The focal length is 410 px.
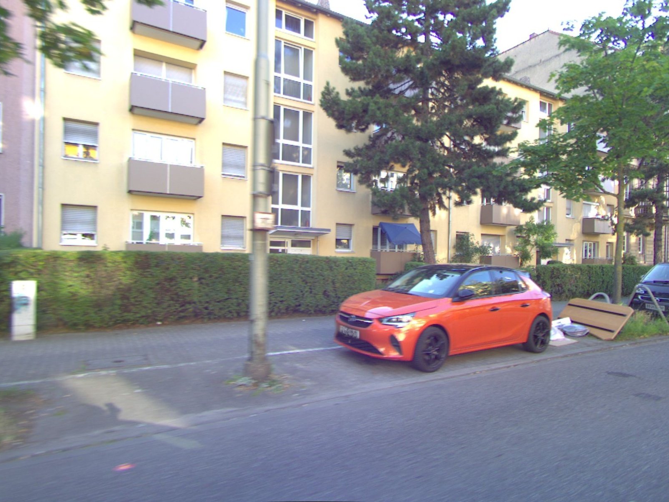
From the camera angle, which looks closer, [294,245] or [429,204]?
[429,204]

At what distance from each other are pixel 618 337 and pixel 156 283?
920cm

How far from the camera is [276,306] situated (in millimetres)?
9575

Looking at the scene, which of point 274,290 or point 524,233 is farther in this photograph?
point 524,233

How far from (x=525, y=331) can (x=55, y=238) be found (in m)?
13.9

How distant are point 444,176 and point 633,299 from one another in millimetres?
6325

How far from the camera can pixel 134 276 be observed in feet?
25.2

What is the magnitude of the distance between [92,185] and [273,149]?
11.5 metres

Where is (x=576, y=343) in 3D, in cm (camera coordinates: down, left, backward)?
(163, -440, -769)

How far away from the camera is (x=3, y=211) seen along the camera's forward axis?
1248 cm

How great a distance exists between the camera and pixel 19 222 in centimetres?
1271

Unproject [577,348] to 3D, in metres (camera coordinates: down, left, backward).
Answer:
(1.65, -4.27, -7.45)

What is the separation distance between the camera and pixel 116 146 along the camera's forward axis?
1410 cm

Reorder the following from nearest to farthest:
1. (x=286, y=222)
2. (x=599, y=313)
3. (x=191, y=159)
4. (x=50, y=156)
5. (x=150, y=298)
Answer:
(x=150, y=298)
(x=599, y=313)
(x=50, y=156)
(x=191, y=159)
(x=286, y=222)

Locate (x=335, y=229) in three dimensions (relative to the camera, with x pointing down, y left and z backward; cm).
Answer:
(-95, -3, -1929)

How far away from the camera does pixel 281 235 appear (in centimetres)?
1792

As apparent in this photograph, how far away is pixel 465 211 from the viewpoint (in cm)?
2380

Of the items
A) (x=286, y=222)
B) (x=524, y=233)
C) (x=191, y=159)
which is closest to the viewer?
(x=191, y=159)

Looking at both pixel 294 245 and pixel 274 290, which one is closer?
pixel 274 290

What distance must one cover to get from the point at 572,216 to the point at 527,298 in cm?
2663

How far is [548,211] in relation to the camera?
28.8 metres

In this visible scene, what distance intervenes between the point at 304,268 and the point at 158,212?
8.07 meters

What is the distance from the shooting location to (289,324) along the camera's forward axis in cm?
849
